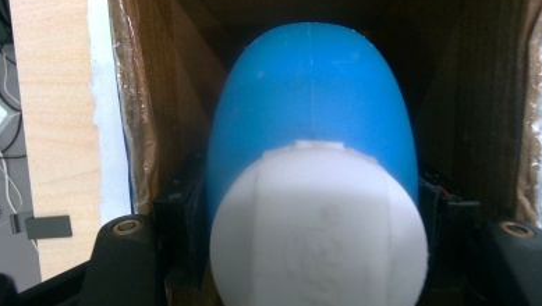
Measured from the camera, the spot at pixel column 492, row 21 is 78mm away.
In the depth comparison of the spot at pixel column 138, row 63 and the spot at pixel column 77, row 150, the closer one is the spot at pixel column 138, row 63.
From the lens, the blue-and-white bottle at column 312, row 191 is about 60mm away.
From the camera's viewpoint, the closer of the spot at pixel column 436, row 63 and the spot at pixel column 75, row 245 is the spot at pixel column 436, row 63.
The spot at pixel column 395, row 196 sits 61mm from the camera.
